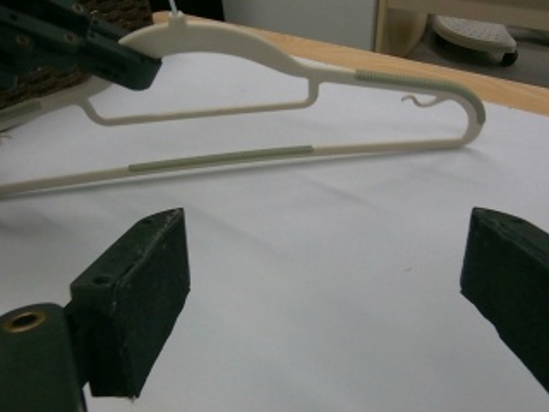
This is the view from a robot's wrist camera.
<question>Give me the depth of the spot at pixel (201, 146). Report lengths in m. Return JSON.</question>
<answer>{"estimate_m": 0.339}</answer>
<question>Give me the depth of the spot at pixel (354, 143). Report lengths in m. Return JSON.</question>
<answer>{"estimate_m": 0.311}</answer>
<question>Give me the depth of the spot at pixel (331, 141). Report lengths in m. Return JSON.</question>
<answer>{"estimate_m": 0.326}</answer>
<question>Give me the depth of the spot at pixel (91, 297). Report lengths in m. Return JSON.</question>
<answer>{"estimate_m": 0.066}</answer>
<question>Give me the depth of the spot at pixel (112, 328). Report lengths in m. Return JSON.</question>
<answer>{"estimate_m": 0.067}</answer>
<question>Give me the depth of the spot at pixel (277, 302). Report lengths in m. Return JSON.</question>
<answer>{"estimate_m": 0.222}</answer>
